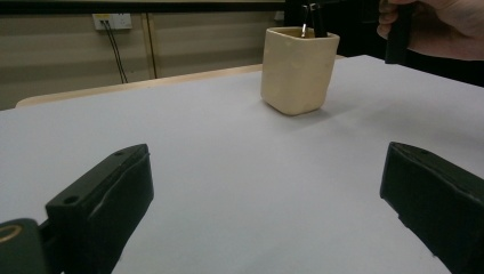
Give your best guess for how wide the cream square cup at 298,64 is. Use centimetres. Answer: The cream square cup at 298,64: about 9.4 cm.
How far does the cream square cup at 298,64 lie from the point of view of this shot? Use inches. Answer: Close to 12.4 in.
